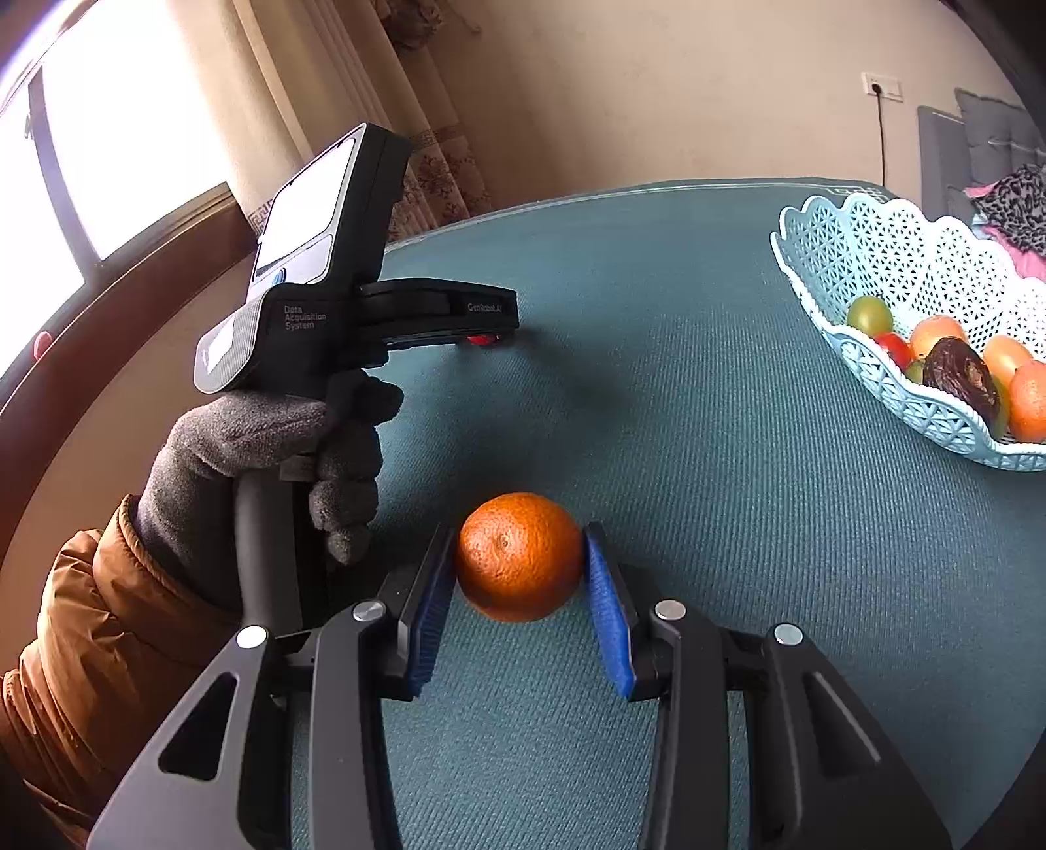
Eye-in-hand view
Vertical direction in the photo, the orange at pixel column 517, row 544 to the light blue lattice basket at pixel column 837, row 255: up.
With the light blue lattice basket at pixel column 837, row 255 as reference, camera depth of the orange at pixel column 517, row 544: closer.
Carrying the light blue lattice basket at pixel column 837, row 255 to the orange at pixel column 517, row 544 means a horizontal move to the left in the frame.
